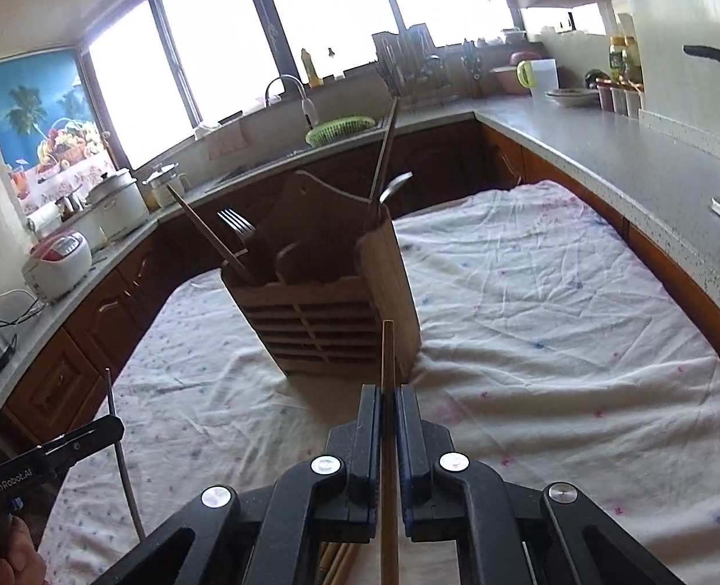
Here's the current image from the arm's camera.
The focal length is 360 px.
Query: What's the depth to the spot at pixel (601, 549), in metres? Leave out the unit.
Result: 0.04
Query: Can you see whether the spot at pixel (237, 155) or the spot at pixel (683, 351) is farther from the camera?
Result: spot at pixel (237, 155)
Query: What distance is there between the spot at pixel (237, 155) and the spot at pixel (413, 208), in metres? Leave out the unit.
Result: 1.06
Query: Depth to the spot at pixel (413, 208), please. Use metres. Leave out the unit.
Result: 1.38
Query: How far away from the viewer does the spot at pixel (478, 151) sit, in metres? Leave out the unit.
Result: 1.24
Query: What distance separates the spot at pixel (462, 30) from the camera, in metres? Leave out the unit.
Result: 1.55
